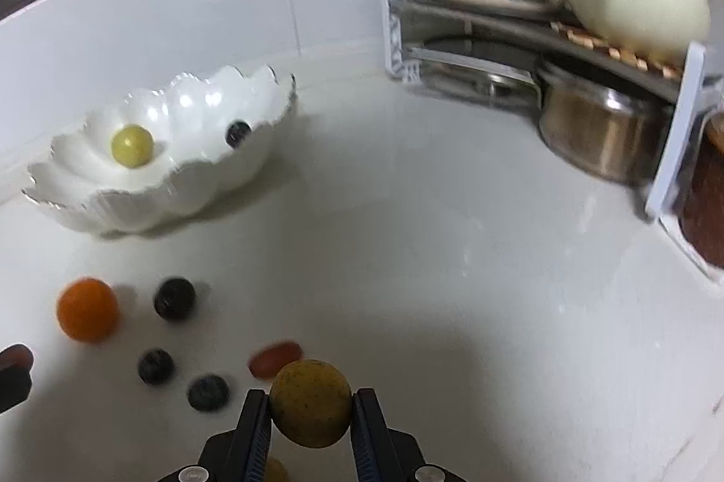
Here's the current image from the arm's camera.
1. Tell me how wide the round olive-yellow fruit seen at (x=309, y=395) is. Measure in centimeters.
2.4 cm
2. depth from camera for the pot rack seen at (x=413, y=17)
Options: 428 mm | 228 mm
428 mm
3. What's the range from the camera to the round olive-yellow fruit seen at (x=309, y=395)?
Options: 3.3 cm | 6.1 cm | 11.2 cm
11.2 cm
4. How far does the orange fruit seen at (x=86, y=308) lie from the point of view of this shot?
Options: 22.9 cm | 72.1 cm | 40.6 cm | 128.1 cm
22.9 cm
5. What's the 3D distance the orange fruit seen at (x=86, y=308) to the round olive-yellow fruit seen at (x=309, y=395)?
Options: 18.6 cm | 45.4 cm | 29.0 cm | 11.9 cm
18.6 cm
